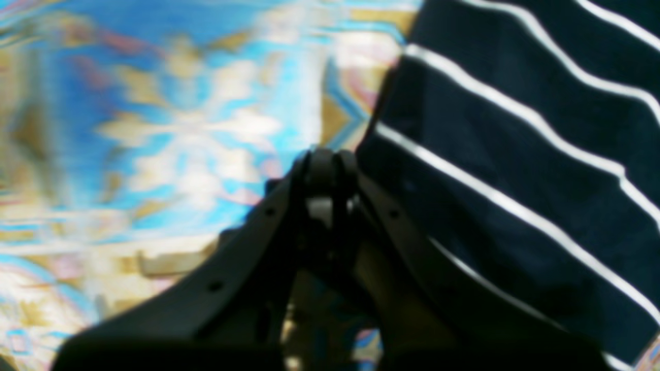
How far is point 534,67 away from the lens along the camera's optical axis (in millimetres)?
129

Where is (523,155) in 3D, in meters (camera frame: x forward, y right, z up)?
(0.135, 0.092, 0.015)

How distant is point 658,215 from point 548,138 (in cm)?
8.2

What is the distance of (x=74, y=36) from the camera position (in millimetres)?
100

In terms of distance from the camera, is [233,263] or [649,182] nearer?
[233,263]

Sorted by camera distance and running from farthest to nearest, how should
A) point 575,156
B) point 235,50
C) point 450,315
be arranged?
point 575,156 → point 235,50 → point 450,315

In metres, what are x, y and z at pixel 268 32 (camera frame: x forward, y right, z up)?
(0.112, -0.025, 0.061)

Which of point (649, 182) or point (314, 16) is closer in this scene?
point (314, 16)

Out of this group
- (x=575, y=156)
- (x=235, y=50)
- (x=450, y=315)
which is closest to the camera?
(x=450, y=315)

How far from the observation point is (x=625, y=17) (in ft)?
0.428

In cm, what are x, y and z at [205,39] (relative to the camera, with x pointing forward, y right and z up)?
(10.8, -4.8, 5.6)

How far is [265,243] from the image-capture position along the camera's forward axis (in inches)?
2.79

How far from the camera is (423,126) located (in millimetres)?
127

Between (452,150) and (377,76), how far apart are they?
4.8 centimetres

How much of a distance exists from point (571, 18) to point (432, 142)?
0.277ft

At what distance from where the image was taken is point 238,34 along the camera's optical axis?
11.0cm

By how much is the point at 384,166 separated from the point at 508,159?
0.200 feet

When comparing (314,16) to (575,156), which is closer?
(314,16)

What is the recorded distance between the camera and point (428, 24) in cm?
11.9

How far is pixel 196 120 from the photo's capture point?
114 mm

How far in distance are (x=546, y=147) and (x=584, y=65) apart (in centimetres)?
4.2

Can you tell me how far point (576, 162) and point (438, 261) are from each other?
0.418ft

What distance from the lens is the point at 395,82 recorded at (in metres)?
0.124
